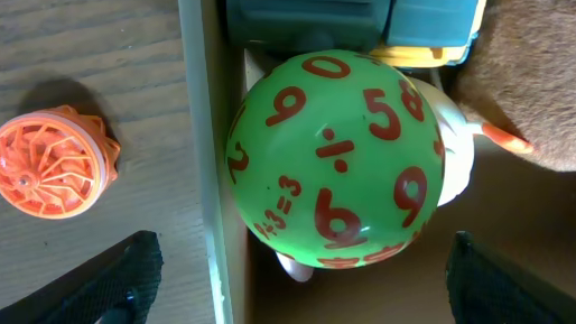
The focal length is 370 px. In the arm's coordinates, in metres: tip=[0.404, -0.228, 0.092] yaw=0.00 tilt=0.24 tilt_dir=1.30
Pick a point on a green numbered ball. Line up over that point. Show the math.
Green numbered ball: at (334, 160)
Going straight down, the gripper lands at: (293, 250)
Gap right in the picture ≈ 0.010 m
Gap up in the picture ≈ 0.025 m
Picture right, in the arm's axes = (cos(yaw), sin(yaw)) = (cos(0.00), sin(0.00)) = (1.000, 0.000)
Picture up, in the arm's axes = (-sin(yaw), cos(yaw)) = (0.000, 1.000)
Move = gap right × picture right + gap up × picture up = 0.010 × (1.000, 0.000) + 0.025 × (0.000, 1.000) = (0.010, 0.025) m
New position = tip + move = (0.404, -0.228) + (0.010, 0.025) = (0.414, -0.203) m
Distance to move = √(0.010² + 0.025²) = 0.027 m
Lined up already (within 0.02 m)? 0.027 ≥ 0.02, so no
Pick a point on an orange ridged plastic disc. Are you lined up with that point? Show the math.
Orange ridged plastic disc: at (52, 160)
Going straight down, the gripper lands at: (293, 250)
Gap right in the picture ≈ -0.105 m
Gap up in the picture ≈ 0.000 m
Picture right, in the arm's axes = (cos(yaw), sin(yaw)) = (cos(0.00), sin(0.00)) = (1.000, 0.000)
Picture up, in the arm's axes = (-sin(yaw), cos(yaw)) = (0.000, 1.000)
Move = gap right × picture right + gap up × picture up = -0.105 × (1.000, 0.000) + 0.000 × (0.000, 1.000) = (-0.105, 0.000) m
New position = tip + move = (0.404, -0.228) + (-0.105, 0.000) = (0.299, -0.228) m
Distance to move = √((-0.105)² + 0.000²) = 0.105 m
Lined up (within 0.02 m)? 0.105 ≥ 0.02, so no
